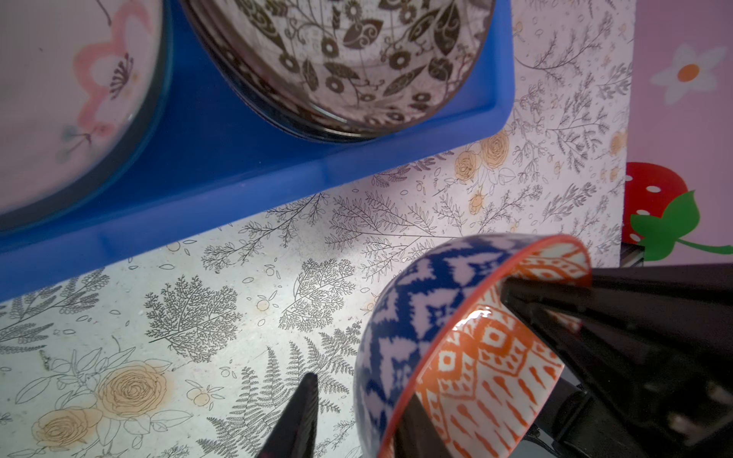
Q1. How far is the pale plate at pixel (60,98) located from the spot at (588,140)?
A1. Approximately 47.1 centimeters.

Q2. what is distance of the pale plate at pixel (60,98) to the camera
A2. Depth: 11.3 centimeters.

Q3. I need to know if the spot at (588,140) is closer than 80 centimeters to the camera.
A3. yes

Q4. How much distance separates the camera from the spot at (397,366)?
A4. The depth is 7.0 centimeters.

Q5. Depth-wise, which is further back, the spot at (503,410) or the spot at (132,391)?
A5. The spot at (132,391) is the more distant one.

Q6. Let me know the depth of the spot at (452,228).
A6. Depth: 26.2 centimeters.

